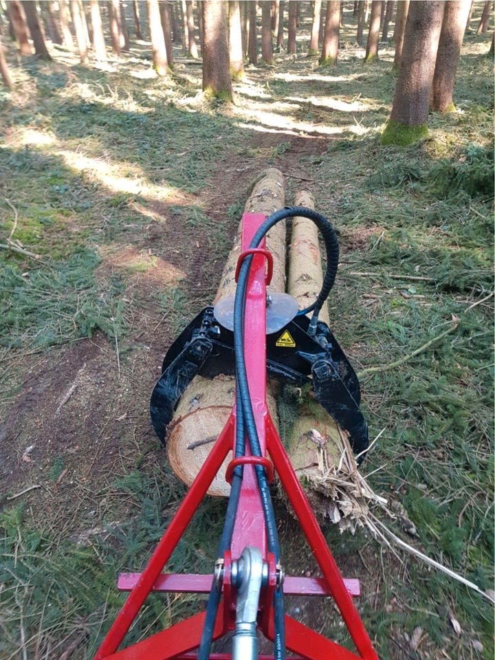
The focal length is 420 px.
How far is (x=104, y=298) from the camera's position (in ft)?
14.5

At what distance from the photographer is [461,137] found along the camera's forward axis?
22.7ft

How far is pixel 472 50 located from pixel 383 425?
20.9 metres

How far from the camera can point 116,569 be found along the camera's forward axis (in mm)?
2273

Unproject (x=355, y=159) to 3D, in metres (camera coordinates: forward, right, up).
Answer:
(7.80, 1.99, 3.14)

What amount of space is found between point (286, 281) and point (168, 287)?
1365 mm

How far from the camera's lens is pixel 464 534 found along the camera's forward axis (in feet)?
7.63

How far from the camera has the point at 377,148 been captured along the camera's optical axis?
24.7 feet

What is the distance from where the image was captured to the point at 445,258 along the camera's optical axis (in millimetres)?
4516

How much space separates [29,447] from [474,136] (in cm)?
758

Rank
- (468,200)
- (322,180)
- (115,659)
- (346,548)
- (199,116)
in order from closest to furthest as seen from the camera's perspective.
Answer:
(115,659) < (346,548) < (468,200) < (322,180) < (199,116)

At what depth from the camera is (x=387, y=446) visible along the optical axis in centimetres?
284

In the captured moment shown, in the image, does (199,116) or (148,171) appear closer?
(148,171)

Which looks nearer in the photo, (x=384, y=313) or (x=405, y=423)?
(x=405, y=423)

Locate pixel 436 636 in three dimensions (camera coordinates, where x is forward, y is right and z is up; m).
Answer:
(1.98, 0.88, -1.43)

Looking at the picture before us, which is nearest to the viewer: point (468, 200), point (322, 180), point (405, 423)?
point (405, 423)

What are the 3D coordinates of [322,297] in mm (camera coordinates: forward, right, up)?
(2354, 414, 181)

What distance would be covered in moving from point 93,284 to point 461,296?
3.81 m

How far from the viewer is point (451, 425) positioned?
2918 millimetres

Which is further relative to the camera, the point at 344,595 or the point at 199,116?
the point at 199,116

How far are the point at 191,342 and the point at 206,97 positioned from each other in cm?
1141

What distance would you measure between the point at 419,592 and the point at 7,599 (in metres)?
2.08

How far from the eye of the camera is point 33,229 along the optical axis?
5.59m
